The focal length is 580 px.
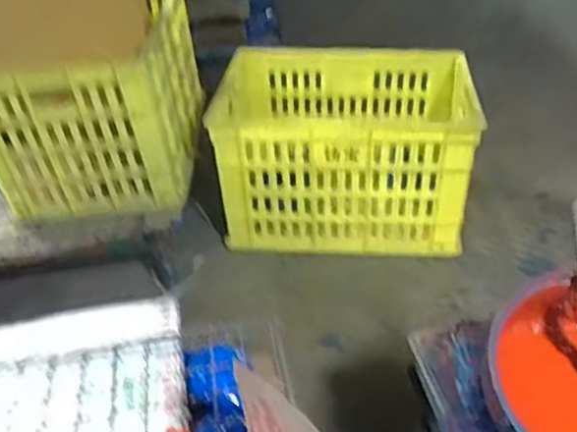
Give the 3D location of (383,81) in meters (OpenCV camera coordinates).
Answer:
(0.221, -0.311, 1.337)

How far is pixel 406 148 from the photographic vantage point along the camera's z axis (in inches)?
43.18

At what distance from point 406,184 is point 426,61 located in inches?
12.73

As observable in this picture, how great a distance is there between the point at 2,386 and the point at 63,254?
0.498 metres

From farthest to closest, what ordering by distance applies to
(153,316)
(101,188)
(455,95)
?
(455,95) → (101,188) → (153,316)

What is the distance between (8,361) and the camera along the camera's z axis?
2.224 ft

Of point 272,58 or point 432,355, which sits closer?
point 432,355

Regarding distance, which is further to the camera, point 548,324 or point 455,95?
point 455,95

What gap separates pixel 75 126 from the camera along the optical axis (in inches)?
40.77

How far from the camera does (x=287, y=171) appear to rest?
1.152 metres

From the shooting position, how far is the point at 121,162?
1086 mm

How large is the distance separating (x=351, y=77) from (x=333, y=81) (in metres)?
0.042

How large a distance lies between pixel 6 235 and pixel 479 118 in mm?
934

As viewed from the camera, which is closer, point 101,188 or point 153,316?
point 153,316

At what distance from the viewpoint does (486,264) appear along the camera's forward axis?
123.0 centimetres

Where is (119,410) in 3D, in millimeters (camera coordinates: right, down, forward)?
(-178, 205, 614)

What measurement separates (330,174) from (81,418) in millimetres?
678

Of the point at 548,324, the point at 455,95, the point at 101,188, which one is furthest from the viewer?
the point at 455,95

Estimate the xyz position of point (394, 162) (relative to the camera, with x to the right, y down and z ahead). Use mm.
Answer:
(205, -103, 1115)

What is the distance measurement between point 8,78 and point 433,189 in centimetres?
78.9

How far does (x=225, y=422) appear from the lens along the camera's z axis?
0.596 m

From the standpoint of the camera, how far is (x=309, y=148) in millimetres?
1110

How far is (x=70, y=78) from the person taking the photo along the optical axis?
977 millimetres
